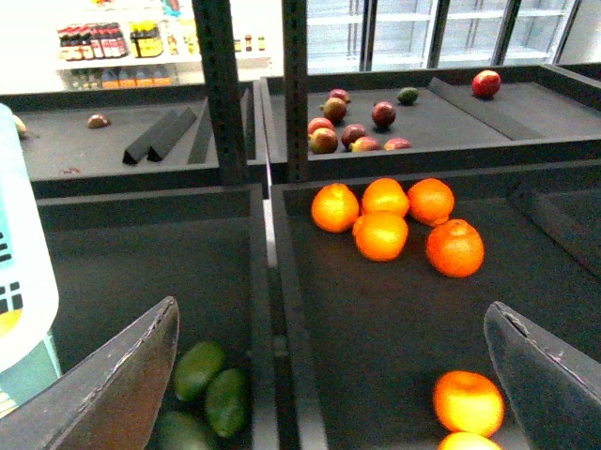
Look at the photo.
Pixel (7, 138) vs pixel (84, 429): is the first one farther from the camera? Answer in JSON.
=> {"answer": true}
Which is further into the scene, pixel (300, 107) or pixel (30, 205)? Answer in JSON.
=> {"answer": "pixel (300, 107)"}
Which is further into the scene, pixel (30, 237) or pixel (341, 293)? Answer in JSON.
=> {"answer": "pixel (341, 293)"}
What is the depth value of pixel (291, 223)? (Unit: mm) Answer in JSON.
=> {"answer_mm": 816}
